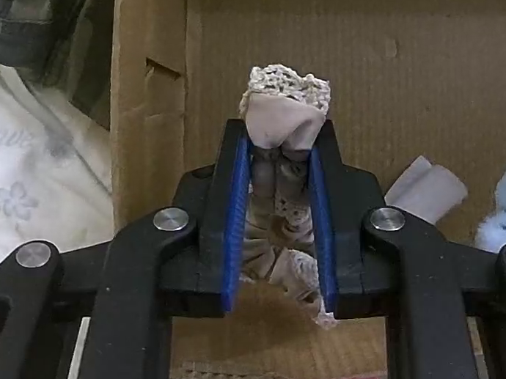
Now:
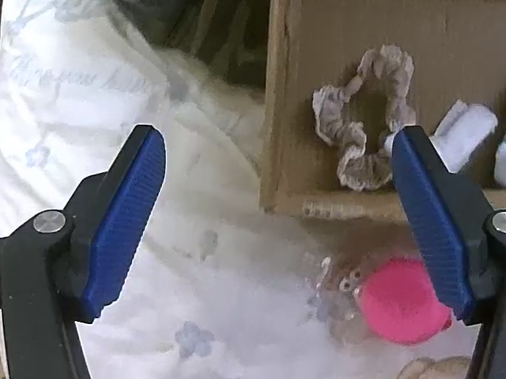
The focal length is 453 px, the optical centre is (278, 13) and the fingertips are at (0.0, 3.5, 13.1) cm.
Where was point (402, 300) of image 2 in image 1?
out of view
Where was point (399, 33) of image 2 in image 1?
[334, 64]
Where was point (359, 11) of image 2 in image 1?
[280, 37]
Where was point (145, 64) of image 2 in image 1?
[20, 111]
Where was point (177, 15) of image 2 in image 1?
[44, 54]
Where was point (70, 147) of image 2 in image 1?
out of view
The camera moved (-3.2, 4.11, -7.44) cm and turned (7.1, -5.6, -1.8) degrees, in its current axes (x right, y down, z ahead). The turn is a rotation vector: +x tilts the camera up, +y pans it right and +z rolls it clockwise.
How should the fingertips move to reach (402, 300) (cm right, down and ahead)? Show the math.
Match in image 1: out of view, so can't triangulate
Depth by eye ≈ 17.7 cm
Right of the camera ≈ 5.9 cm
Down from the camera ≈ 13.6 cm
Offset = (right, down, depth) - fingertips = (5.9, 13.6, 17.7) - (0.0, 3.5, 13.1) = (5.9, 10.1, 4.6) cm
Would the fingertips close on that exact spot? no
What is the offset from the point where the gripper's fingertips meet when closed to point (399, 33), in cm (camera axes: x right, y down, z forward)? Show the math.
Match in image 1: (334, 64)
Lens distortion: small
With the camera's turn undone = (334, 64) rotated by (-7.1, 5.6, 1.8) degrees = (379, 126)
Shift in y = 126 - 33 = 93 px
Pixels from centre = 126 - 13 = 113 px
Depth = (focal length · move down - pixels from centre · move ahead) / shift = (453 · 4.11 - 113 · (-7.44)) / 93 = (1861.83 - (-840.72)) / 93 = 2702.55 / 93 = 29.1 cm
Right of the camera ≈ 8.0 cm
Down from the camera ≈ 1.3 cm
Offset = (right, down, depth) - fingertips = (8.0, 1.3, 29.1) - (0.0, 3.5, 13.1) = (8.0, -2.2, 16.0) cm
Would the fingertips close on that exact spot? no
